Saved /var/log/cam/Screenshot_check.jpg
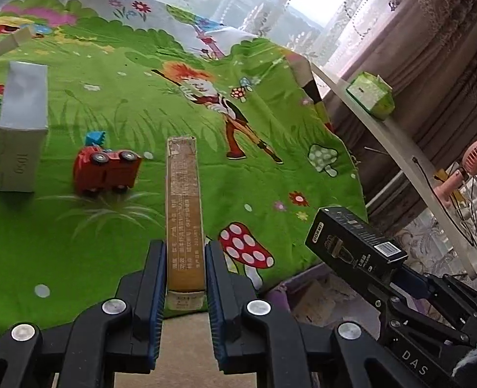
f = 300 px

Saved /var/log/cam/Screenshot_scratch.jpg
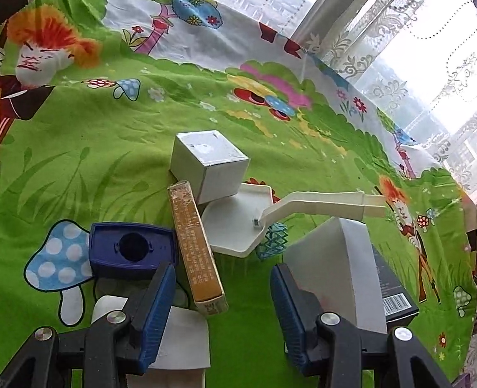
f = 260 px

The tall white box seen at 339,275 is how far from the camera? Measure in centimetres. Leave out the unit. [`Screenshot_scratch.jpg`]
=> 15
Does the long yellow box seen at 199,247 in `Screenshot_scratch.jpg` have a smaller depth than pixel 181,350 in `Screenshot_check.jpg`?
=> Yes
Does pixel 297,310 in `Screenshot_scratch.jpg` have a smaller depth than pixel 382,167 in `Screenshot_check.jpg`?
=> Yes
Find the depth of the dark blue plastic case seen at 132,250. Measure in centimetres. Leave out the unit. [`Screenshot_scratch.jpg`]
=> 13
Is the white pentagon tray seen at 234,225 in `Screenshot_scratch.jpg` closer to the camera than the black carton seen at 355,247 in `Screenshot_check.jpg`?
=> Yes
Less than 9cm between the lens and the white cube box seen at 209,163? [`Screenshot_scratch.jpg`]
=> No
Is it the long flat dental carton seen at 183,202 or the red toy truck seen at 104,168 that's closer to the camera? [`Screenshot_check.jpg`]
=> long flat dental carton
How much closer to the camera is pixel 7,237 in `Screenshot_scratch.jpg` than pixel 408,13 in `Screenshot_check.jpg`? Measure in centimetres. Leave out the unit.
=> 69
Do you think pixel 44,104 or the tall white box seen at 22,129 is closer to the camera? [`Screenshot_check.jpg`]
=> tall white box seen at 22,129
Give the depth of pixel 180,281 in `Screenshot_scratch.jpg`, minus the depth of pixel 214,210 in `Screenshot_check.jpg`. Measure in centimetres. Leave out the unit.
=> -14
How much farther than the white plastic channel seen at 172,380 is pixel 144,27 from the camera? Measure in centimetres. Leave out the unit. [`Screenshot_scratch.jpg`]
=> 19
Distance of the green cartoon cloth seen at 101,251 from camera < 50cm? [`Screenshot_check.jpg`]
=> Yes
